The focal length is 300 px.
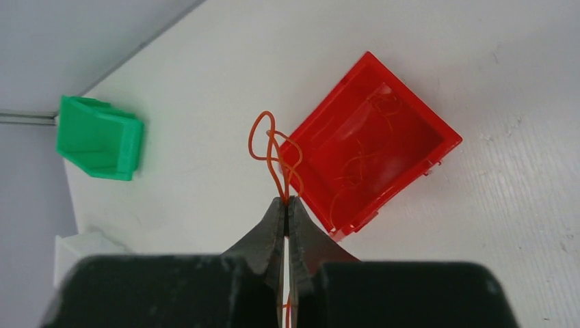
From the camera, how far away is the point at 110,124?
634 millimetres

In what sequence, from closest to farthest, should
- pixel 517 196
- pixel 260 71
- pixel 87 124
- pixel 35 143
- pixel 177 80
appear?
pixel 517 196 < pixel 260 71 < pixel 177 80 < pixel 87 124 < pixel 35 143

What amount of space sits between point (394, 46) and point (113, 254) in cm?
64.2

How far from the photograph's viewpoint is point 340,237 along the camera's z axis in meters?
0.313

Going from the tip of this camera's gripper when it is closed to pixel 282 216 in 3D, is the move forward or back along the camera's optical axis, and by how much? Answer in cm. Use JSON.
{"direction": "back", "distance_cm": 3.6}

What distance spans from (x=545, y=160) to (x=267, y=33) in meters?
0.363

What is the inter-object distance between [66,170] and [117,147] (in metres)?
0.305

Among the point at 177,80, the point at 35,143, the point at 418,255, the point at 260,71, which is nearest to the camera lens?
the point at 418,255

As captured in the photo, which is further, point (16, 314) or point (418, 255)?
point (16, 314)

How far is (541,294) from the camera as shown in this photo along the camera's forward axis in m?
0.286

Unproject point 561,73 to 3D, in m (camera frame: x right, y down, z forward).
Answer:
(0.249, -0.086, 0.269)

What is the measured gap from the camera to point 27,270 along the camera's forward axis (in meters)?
0.687

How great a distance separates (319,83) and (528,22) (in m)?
0.220

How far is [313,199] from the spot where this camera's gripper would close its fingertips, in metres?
0.211

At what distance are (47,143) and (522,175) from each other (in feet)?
3.333

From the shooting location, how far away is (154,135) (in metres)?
0.562

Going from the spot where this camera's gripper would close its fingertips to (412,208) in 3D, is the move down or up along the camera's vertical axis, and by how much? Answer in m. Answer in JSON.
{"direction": "down", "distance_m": 0.030}

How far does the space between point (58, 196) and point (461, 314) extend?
98.1cm

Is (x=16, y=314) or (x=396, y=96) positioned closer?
(x=396, y=96)

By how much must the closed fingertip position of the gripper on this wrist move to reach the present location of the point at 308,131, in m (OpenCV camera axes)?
(0.020, -0.056, 0.174)

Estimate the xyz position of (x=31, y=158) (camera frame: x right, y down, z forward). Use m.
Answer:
(-0.663, -0.020, 0.749)

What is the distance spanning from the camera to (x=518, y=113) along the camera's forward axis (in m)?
0.287

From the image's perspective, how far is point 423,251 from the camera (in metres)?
0.338

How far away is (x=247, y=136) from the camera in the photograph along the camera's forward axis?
0.451m

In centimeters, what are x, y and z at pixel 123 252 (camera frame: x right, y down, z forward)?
(-35.6, 18.3, 62.3)

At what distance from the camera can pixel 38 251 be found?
2.341ft

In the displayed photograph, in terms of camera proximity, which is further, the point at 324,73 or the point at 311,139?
the point at 324,73
